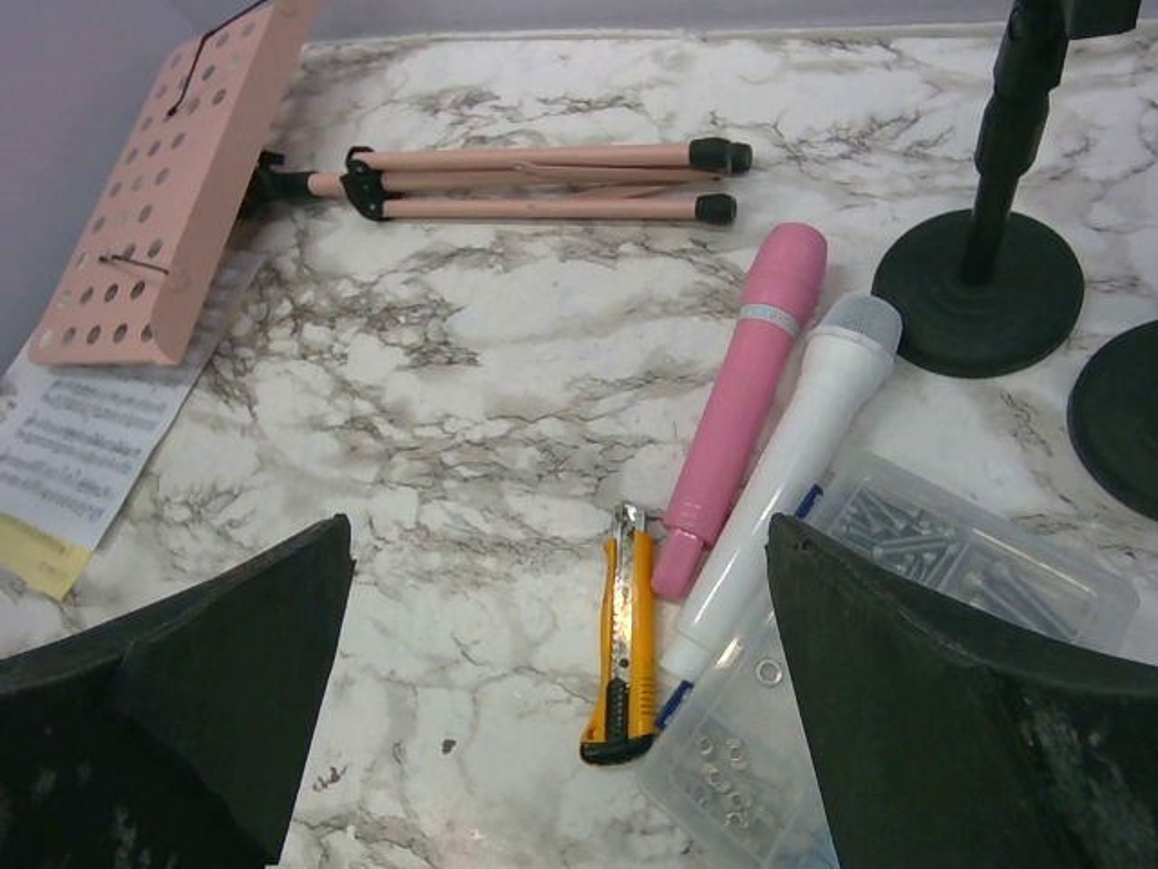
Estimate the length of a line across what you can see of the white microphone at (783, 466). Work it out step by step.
True size ≈ 23.1 cm
Endpoints: (664, 669), (881, 301)
Size in the image = √((881 − 664)² + (669 − 301)²) = 427 px
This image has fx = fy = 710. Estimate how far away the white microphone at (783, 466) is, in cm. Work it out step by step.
Depth = focal length × true size ÷ size in the image = 710 × 23.1 ÷ 427 = 38.4 cm
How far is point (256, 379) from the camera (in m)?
0.596
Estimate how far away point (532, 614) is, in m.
0.430
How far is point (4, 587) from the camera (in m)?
0.598
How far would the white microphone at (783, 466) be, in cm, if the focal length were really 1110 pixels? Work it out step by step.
Depth = focal length × true size ÷ size in the image = 1110 × 23.1 ÷ 427 = 60.0 cm
